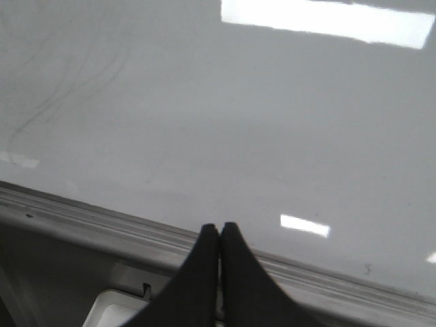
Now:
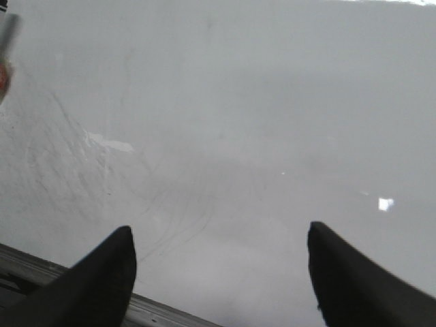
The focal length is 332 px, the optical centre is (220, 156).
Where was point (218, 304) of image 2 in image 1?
[128, 185]
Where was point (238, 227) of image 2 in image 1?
[162, 75]
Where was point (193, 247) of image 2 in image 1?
[97, 108]
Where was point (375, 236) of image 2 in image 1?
[341, 72]
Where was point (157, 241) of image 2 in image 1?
[44, 103]
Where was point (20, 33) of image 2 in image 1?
out of view
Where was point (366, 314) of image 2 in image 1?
on the gripper
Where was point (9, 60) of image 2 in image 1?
out of view
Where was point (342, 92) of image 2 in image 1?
out of view
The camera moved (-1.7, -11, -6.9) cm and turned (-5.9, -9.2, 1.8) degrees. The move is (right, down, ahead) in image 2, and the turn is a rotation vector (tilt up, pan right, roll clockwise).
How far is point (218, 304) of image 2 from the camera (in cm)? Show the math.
In image 1: (128, 185)
Lens distortion: small
Corrected for the turn = (128, 185) rotated by (5.9, 9.2, -1.8) degrees = (184, 152)
Disparity in y = 152 - 304 = -152 px
Pixels from centre = 152 - 156 = -4 px
Depth = (focal length · move down - pixels from centre · move ahead) / disparity = (332 · (-11) - (-4) · (-6.9)) / (-152) = (-3652 - 27.6) / (-152) = -3679.6 / (-152) = 24.2 cm
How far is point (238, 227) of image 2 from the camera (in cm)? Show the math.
In image 1: (162, 75)
Lens distortion: small
Corrected for the turn = (162, 75) rotated by (5.9, 9.2, -1.8) degrees = (212, 40)
Disparity in y = 40 - 227 = -187 px
Pixels from centre = 40 - 156 = -116 px
Depth = (focal length · move down - pixels from centre · move ahead) / disparity = (332 · (-11) - (-116) · (-6.9)) / (-187) = (-3652 - 800.4) / (-187) = -4452.4 / (-187) = 23.8 cm
